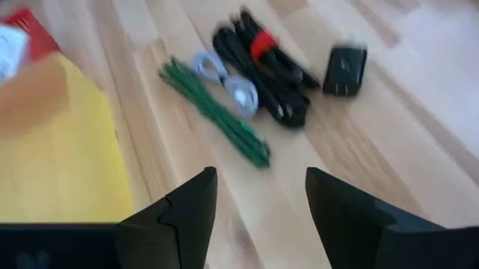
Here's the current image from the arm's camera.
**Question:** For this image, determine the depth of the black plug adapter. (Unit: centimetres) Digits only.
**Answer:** 20.9

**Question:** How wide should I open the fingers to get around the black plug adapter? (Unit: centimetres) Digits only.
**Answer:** 2.9

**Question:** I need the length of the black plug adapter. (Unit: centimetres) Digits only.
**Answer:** 4.6

